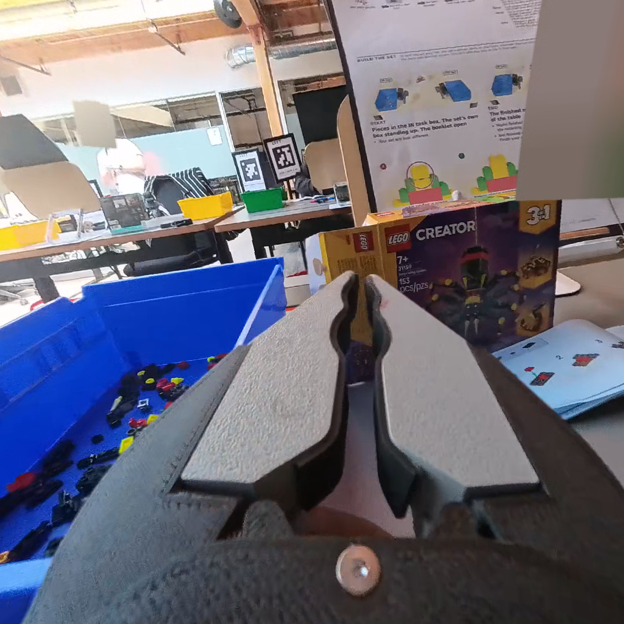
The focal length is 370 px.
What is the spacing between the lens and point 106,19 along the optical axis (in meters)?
5.162

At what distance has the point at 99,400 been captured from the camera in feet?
1.308

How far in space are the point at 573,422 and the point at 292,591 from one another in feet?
0.871

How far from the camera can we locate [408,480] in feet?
0.224

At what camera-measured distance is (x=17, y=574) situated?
6.70 inches

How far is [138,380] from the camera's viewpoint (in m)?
0.415

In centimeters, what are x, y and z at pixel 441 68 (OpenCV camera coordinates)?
(14.8, -27.2, 39.8)

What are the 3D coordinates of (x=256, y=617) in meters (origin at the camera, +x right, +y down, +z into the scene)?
(-0.006, 0.038, 0.047)

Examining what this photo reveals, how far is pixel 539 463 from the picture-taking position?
0.062 metres

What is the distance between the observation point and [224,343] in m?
0.435

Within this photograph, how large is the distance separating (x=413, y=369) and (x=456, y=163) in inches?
14.49

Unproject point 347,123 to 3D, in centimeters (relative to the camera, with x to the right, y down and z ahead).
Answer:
(4.2, -20.1, 39.6)

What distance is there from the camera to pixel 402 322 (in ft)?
0.333

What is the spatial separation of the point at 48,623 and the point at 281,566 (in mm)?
30

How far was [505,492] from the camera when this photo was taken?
0.059 meters

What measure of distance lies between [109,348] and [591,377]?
45.7 cm

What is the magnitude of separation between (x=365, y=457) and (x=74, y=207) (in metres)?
2.076
